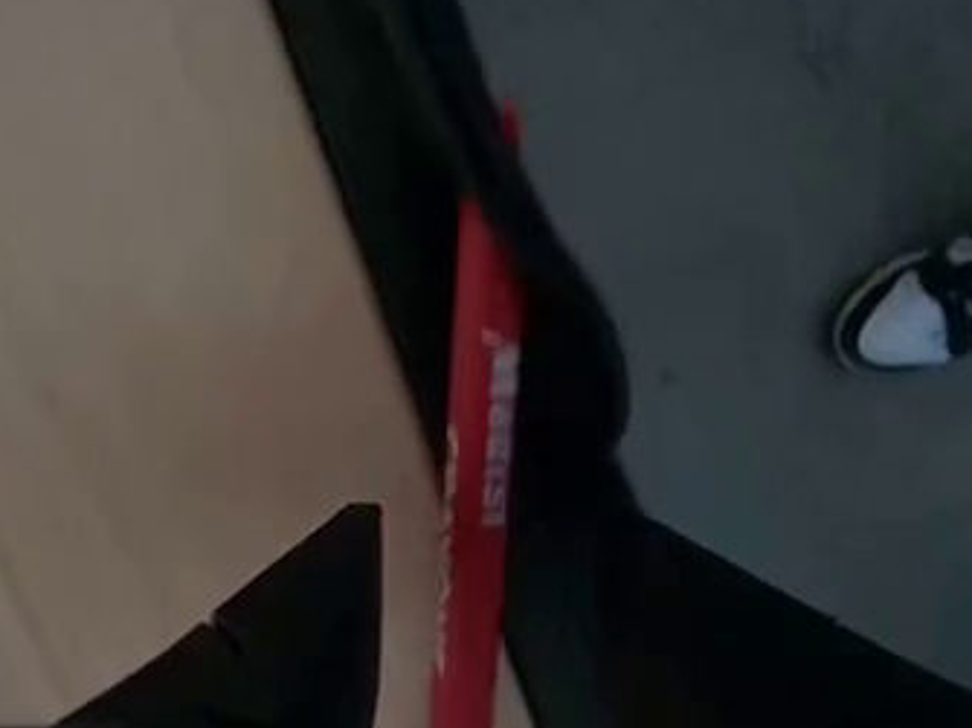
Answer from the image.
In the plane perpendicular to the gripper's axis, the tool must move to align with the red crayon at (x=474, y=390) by 0.3 centimeters left and 1.6 centimeters up.
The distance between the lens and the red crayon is 11.6 centimeters.
